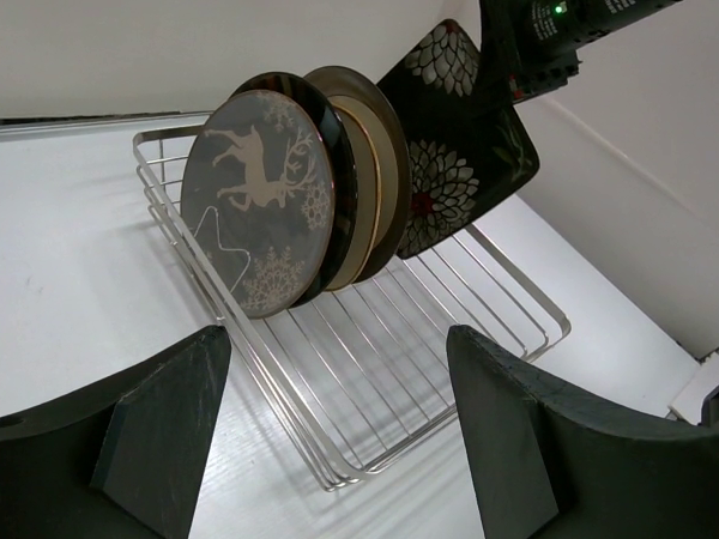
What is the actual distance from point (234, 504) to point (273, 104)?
0.340 meters

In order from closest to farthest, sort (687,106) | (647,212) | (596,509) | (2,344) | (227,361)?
(596,509), (227,361), (2,344), (687,106), (647,212)

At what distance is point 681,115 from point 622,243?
215 mm

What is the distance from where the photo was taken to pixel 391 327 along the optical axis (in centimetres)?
54.9

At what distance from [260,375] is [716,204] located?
69.5cm

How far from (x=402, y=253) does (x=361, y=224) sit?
0.467 ft

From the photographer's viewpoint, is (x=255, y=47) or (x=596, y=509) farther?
(x=255, y=47)

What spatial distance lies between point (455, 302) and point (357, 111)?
293 mm

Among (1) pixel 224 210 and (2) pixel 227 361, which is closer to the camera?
(2) pixel 227 361

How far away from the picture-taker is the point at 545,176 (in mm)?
881

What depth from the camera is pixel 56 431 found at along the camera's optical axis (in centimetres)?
6.6

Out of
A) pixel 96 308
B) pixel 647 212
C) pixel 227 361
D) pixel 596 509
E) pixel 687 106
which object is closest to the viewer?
pixel 596 509

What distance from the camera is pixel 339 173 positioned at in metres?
0.381

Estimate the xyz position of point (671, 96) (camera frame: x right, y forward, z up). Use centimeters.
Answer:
(46.2, 69.9, 25.6)

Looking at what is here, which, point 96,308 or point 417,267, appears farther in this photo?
point 417,267

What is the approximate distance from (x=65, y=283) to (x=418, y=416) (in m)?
0.375

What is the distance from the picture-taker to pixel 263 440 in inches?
16.25

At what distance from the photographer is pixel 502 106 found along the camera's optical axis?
436 mm

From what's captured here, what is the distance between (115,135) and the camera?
0.617 meters

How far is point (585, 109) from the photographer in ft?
2.612

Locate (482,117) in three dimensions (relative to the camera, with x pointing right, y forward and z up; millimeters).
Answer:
(118, 456, 146)

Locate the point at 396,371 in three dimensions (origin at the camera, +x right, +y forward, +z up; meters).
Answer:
(0.040, 0.508, -0.112)

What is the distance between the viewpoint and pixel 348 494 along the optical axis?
0.406m
